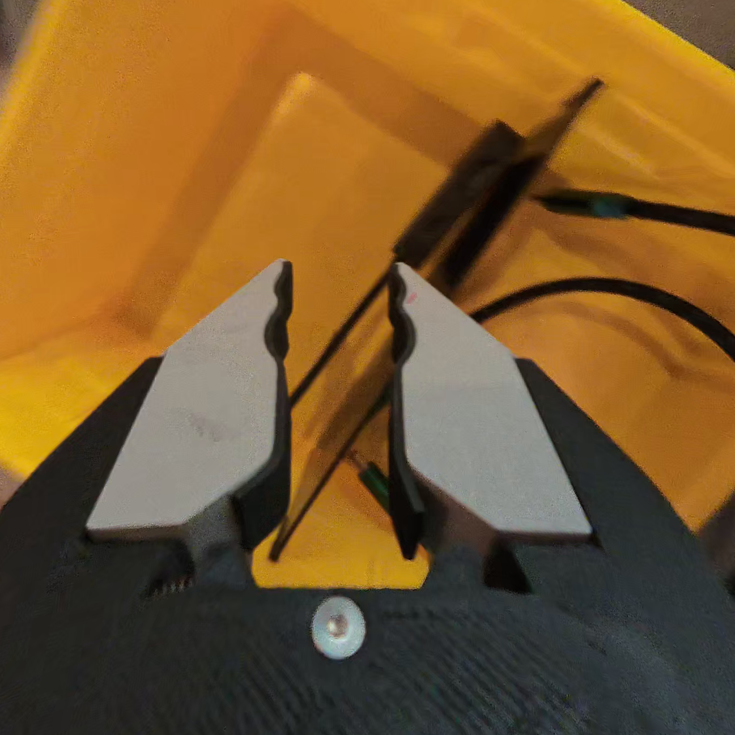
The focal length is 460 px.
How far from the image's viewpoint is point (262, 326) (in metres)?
0.101

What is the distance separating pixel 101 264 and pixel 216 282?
0.054 metres

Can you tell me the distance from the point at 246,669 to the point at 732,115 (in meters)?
0.164

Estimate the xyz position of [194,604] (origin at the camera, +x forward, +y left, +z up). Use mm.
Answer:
(55, 20, -26)

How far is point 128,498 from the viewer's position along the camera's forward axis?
6.8cm

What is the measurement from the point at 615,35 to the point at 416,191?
10.8 centimetres

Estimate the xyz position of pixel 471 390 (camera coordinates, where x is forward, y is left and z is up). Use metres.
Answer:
(0.089, -0.019, -0.003)

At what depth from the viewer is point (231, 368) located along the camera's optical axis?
90 mm

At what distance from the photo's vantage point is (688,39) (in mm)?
193

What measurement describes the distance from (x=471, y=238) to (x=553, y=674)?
131 millimetres

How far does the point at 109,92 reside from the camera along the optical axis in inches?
5.43

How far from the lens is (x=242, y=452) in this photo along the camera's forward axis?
0.248ft

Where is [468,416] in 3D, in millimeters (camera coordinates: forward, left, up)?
(84, -18, -8)

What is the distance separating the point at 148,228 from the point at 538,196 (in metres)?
0.188

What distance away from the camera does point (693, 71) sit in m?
0.113

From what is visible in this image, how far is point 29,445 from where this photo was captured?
16.0 cm

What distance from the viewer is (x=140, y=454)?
0.074 m

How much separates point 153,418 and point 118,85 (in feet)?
0.422
